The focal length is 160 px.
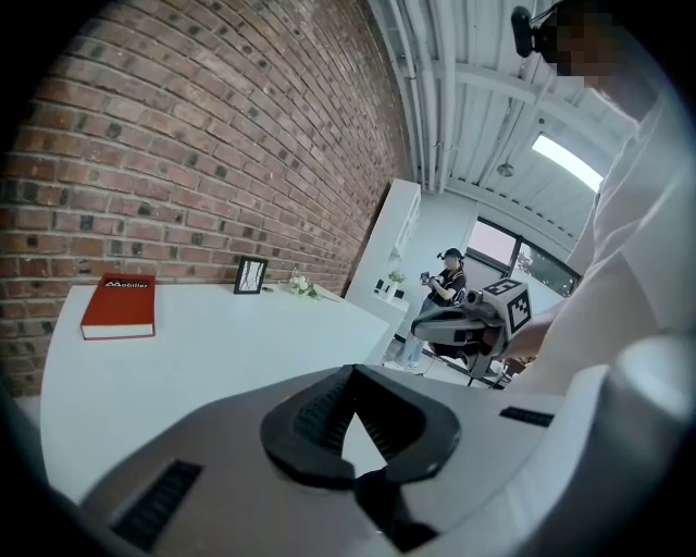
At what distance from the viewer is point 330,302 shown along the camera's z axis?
3.034ft

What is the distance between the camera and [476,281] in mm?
2542

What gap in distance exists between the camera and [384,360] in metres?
1.918

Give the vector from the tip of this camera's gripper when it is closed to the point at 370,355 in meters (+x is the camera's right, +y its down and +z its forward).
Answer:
(0.065, 0.225, 0.466)

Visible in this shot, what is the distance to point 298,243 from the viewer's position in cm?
88.4

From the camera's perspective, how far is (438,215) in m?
2.483

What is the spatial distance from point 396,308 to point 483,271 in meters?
2.271

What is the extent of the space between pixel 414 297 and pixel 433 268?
1.882 feet

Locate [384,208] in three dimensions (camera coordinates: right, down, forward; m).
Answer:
(0.331, -0.707, 1.512)

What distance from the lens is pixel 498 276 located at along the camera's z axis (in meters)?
2.409

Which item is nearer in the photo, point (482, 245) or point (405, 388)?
point (405, 388)

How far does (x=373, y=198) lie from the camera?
142.9cm

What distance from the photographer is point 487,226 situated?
8.107 ft

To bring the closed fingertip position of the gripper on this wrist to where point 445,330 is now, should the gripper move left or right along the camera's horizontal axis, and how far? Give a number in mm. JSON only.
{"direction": "right", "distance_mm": 122}

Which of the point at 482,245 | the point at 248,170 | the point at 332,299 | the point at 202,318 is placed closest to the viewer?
the point at 202,318

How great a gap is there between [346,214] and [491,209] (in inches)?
109.07

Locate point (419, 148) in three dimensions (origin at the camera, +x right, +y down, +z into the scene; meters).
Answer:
(0.863, -1.663, 1.648)

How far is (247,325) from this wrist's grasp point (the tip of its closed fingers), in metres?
0.454

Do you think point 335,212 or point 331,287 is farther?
point 331,287

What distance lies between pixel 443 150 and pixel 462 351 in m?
2.159

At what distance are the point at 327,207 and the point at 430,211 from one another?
7.500 feet

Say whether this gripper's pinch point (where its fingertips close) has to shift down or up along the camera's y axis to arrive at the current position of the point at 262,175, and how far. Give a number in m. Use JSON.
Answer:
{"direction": "up", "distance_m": 0.464}

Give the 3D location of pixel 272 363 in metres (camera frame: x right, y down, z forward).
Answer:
(-0.185, 0.198, 0.344)

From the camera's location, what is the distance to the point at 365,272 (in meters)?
1.577

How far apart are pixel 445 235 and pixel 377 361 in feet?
7.292

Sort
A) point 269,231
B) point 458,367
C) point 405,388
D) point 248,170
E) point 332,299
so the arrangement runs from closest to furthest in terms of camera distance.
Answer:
point 405,388 → point 248,170 → point 269,231 → point 332,299 → point 458,367

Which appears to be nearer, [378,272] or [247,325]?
[247,325]
